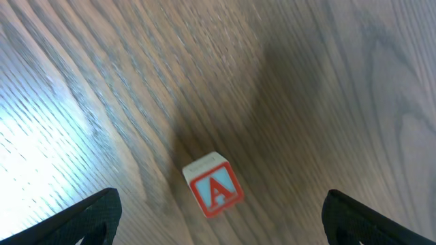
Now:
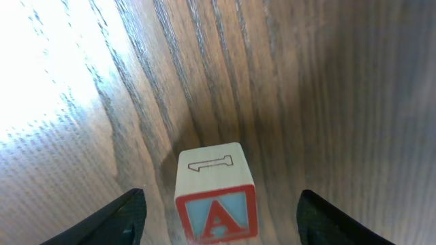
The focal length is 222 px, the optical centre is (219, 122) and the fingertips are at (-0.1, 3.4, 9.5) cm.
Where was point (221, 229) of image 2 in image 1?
[220, 197]
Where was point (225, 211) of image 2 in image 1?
[218, 184]
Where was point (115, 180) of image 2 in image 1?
[146, 203]
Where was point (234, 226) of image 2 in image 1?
[227, 193]
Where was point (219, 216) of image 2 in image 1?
[216, 188]
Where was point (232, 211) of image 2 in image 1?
[222, 182]
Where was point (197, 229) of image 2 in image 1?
[207, 202]
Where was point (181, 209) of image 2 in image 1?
[194, 190]
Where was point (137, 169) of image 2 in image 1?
[159, 190]
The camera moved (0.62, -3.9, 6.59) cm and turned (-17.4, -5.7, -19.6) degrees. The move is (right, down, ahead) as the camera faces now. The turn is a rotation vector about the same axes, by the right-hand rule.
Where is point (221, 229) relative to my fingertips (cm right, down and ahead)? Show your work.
Match in image 1: (220, 197)
Lens distortion: small
Without the rotation = (220, 197) rotated by (17.4, 5.7, 19.6) degrees = (228, 128)
Disparity in y = 128 − 229 = -101 px
Pixels from centre = 128 − 122 = 6 px
Depth = (focal length × move down − pixels from centre × move ahead) ÷ disparity = (222 × (-3.9) − 6 × 6.59) ÷ (-101) = (-865.8 − 39.54) ÷ (-101) = -905.34 ÷ (-101) = 9.0 cm
Right of the camera = (x − centre x) × depth ÷ focal length = (221 − 219) × 9.0 ÷ 222 = 0.1 cm
Down from the camera = (y − centre y) × depth ÷ focal length = (229 − 122) × 9.0 ÷ 222 = 4.3 cm
From the fingertips = (right, down, depth) − fingertips = (0.1, 4.3, 9.0) − (-0.1, 3.4, 9.5) = (0.2, 0.9, -0.5) cm
Is that point where the fingertips would close? yes
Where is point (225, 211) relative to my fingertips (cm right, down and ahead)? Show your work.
Match in image 1: (218, 184)
Lens distortion: small
Without the rotation = (218, 184) rotated by (17.4, 5.7, 19.6) degrees = (231, 116)
Disparity in y = 116 − 211 = -95 px
Pixels from centre = 116 − 122 = -6 px
Depth = (focal length × move down − pixels from centre × move ahead) ÷ disparity = (222 × (-3.9) − (-6) × 6.59) ÷ (-95) = (-865.8 − (-39.54)) ÷ (-95) = -826.26 ÷ (-95) = 8.7 cm
Right of the camera = (x − centre x) × depth ÷ focal length = (225 − 219) × 8.7 ÷ 222 = 0.2 cm
Down from the camera = (y − centre y) × depth ÷ focal length = (211 − 122) × 8.7 ÷ 222 = 3.5 cm
From the fingertips = (right, down, depth) − fingertips = (0.2, 3.5, 8.7) − (-0.1, 3.4, 9.5) = (0.3, 0.1, -0.8) cm
Is that point where the fingertips would close? yes
